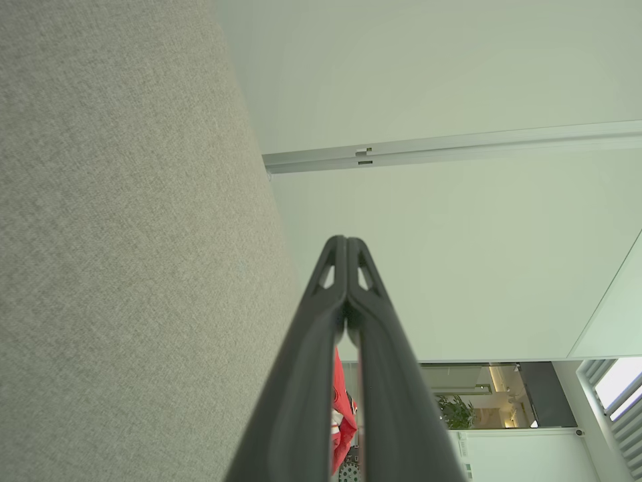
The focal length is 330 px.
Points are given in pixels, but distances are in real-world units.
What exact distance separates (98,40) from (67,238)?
10.6 centimetres

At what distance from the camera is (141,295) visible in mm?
198

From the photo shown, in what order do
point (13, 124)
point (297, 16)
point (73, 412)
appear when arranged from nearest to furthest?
point (13, 124) → point (73, 412) → point (297, 16)

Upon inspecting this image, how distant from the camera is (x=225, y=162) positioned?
0.989 ft

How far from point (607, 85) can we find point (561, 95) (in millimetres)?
86

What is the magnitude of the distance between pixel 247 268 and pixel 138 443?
170 millimetres

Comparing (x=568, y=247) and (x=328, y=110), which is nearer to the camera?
(x=328, y=110)

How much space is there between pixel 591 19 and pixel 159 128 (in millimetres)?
726

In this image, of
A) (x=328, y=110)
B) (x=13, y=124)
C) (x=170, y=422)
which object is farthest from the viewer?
(x=328, y=110)

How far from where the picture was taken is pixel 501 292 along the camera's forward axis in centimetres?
102.0

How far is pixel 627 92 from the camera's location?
58.7 cm

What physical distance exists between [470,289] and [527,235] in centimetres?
25.4

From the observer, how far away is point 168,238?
0.221m

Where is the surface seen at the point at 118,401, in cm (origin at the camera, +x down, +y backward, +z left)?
(8.8, -18.3, 11.1)

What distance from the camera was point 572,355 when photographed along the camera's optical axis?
1215 mm

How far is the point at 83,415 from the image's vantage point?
0.163m

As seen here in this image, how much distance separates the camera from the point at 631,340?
1.134 m

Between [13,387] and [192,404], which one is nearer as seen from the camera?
[13,387]

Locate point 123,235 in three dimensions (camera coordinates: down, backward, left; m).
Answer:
(-0.003, -0.186, 0.111)

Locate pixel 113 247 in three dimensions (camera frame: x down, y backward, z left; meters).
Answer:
(0.003, -0.179, 0.112)

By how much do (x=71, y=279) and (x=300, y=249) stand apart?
0.816 meters

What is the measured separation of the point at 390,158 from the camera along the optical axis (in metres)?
0.737

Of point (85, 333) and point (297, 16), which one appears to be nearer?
point (85, 333)
